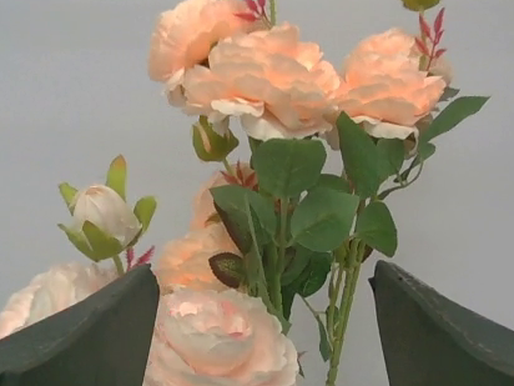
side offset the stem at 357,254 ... right by 2.2 in
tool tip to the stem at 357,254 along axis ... 3.8 in
